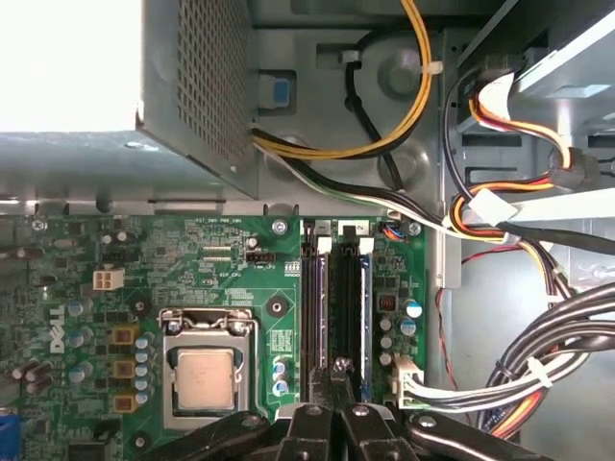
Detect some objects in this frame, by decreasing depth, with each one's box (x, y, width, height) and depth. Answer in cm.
1. green motherboard: [0, 215, 427, 246], 20.1 cm
2. silver CPU: [159, 308, 99, 122], 20.1 cm
3. thin red wire: [434, 246, 88, 178], 19.7 cm
4. white power connector: [93, 268, 32, 23], 19.5 cm
5. white power connector: [391, 355, 34, 54], 18.3 cm
6. yellow cable: [519, 241, 29, 44], 17.7 cm
7. yellow cable: [469, 98, 103, 71], 13.1 cm

